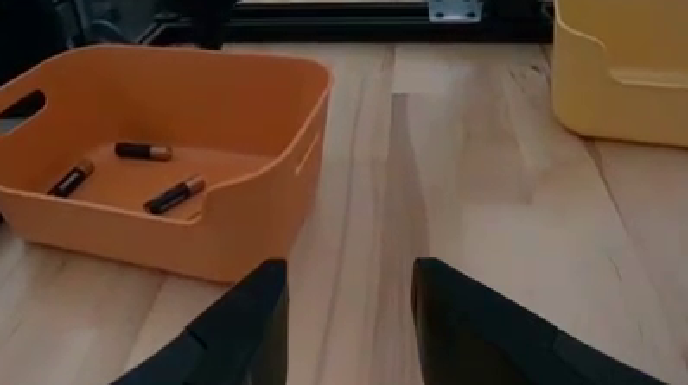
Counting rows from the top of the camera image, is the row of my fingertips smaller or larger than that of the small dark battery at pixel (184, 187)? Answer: The row number is larger for the fingertips.
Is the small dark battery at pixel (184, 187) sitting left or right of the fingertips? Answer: Pretty sure it's left.
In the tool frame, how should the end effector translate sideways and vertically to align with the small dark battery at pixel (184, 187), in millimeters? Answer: Move the gripper 84 millimeters to the left and 71 millimeters down.
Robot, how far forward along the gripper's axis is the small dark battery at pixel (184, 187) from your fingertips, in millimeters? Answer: Estimated 250 millimeters.
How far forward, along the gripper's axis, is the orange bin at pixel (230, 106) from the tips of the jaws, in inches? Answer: Around 10.8 inches to go.
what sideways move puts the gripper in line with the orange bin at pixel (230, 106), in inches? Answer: My estimate is 2.1 inches to the left.
